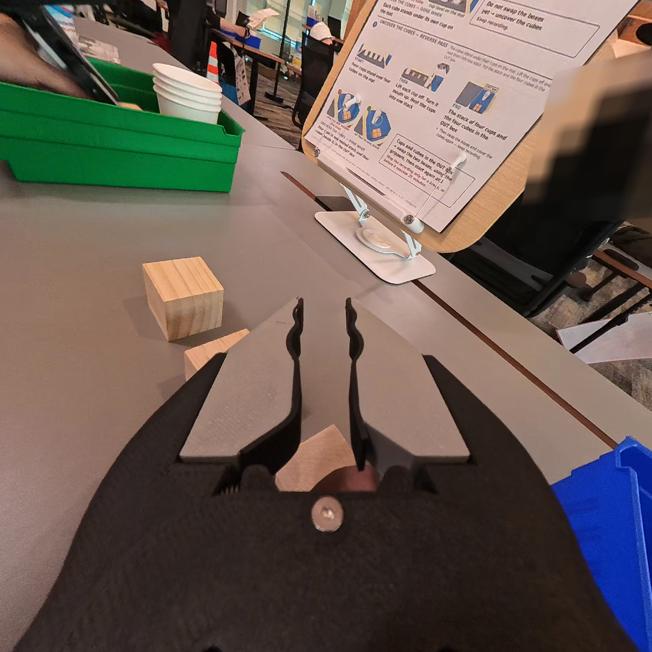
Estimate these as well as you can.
**Question:** What is the distance between the camera and the spot at (299, 146)? (Unit: centimetres) Answer in a sentence.
**Answer:** The camera is 333.2cm from the spot at (299, 146).

**Question:** What is the distance between the camera and the spot at (317, 416)? (Unit: centimetres) Answer in a sentence.
**Answer:** The camera is 24.7cm from the spot at (317, 416).

**Question:** What is the distance between the camera and the spot at (159, 18)? (Unit: centimetres) Answer in a sentence.
**Answer:** The camera is 409.8cm from the spot at (159, 18).

**Question:** What is the distance between the camera and the spot at (35, 546)? (Unit: centimetres) Answer in a sentence.
**Answer:** The camera is 14.4cm from the spot at (35, 546).

**Question:** What is the distance between the camera and the spot at (10, 631)? (Unit: centimetres) Answer in a sentence.
**Answer:** The camera is 12.5cm from the spot at (10, 631).

**Question:** What is the distance between the camera and the spot at (254, 356)? (Unit: centimetres) Answer in a sentence.
**Answer:** The camera is 9.3cm from the spot at (254, 356).

